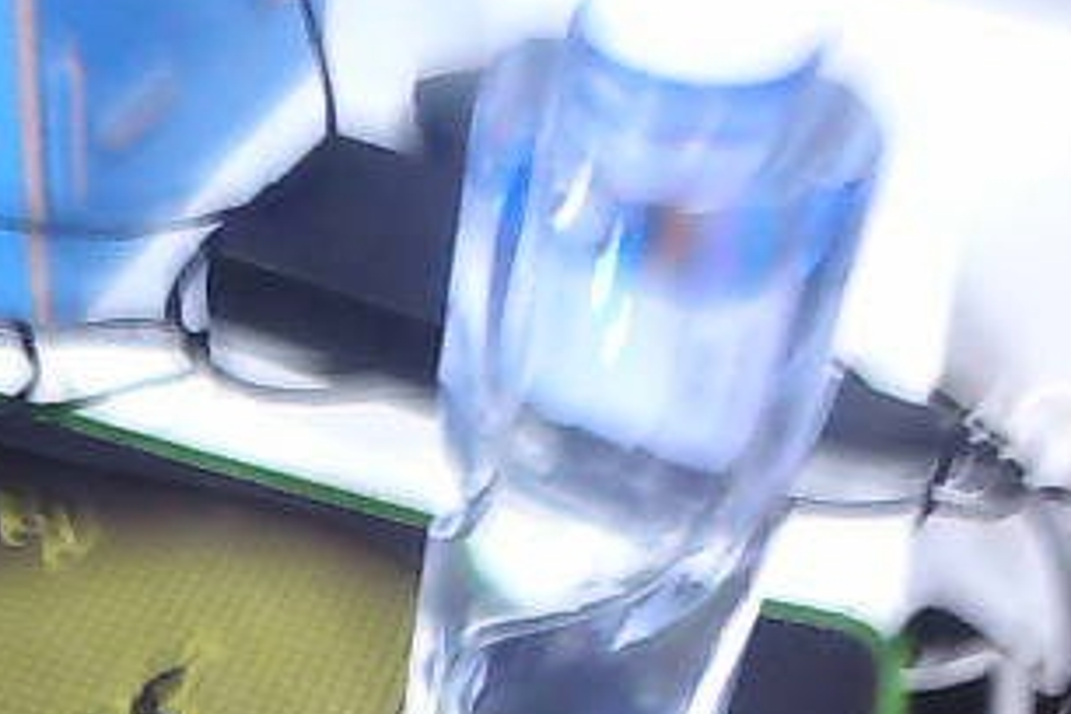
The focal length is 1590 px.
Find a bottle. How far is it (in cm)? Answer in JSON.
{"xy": [666, 194], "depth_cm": 20.6}
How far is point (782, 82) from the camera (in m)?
0.209
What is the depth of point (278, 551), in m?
0.364
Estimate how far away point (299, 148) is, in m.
0.447
